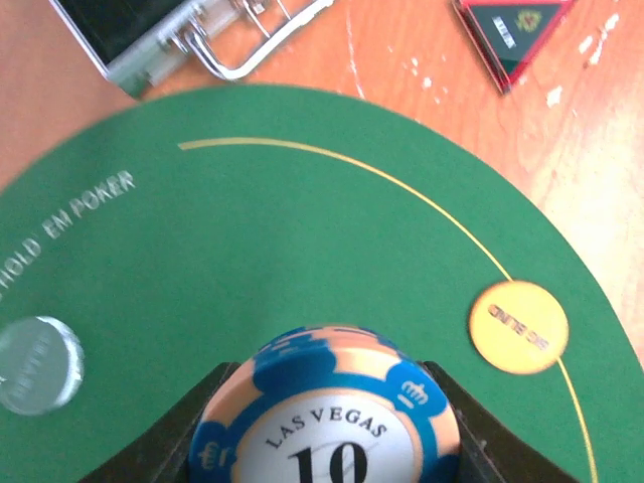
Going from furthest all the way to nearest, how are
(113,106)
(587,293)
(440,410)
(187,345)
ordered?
(113,106) > (187,345) > (587,293) > (440,410)

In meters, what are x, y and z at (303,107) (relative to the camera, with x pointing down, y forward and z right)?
(-0.084, 0.243, -0.010)

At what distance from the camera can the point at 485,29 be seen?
0.227 metres

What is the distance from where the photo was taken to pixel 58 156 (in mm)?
268

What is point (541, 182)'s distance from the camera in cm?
21.8

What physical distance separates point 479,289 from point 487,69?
128 millimetres

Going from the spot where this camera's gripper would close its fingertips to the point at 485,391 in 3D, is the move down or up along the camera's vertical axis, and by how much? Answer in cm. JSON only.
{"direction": "down", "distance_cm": 4.6}

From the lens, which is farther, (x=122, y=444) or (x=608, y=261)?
(x=122, y=444)

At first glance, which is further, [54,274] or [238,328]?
[54,274]

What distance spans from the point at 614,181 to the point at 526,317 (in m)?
0.089

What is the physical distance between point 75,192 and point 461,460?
0.924ft

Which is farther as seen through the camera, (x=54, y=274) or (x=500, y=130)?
(x=54, y=274)

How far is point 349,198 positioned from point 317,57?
0.305 ft

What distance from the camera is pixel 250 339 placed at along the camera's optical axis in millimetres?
235

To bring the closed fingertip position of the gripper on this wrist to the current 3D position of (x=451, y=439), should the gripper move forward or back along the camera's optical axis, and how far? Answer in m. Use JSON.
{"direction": "back", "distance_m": 0.027}

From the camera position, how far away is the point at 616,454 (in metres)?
0.199

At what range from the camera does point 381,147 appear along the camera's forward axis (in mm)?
233

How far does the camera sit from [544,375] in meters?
0.208

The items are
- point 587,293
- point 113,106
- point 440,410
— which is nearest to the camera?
point 440,410

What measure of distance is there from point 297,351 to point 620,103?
24.8 cm

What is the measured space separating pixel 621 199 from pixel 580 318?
68 millimetres

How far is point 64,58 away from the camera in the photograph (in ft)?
0.909

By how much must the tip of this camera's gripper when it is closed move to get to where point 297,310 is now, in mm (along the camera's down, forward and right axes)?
(5, 137, -14)

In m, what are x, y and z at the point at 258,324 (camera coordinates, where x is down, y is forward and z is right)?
(0.049, 0.235, -0.036)

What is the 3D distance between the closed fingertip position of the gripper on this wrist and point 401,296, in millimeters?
136

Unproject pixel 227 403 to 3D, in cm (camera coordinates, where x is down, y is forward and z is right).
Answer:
(2.5, 6.1, -1.4)

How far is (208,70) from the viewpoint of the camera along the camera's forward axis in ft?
0.792
